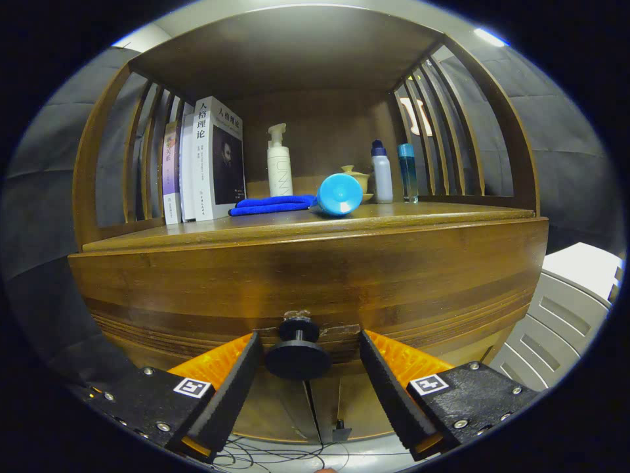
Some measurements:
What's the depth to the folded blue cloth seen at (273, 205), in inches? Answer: The depth is 14.8 in.
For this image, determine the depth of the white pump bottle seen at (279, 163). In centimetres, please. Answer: Maybe 42.2 cm.
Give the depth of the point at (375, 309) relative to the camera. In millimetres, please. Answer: 136 mm from the camera.
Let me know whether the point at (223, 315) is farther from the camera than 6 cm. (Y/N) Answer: Y.
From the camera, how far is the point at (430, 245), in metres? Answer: The camera is 0.128 m from the point at (430, 245).
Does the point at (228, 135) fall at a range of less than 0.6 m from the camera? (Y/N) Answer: Y.
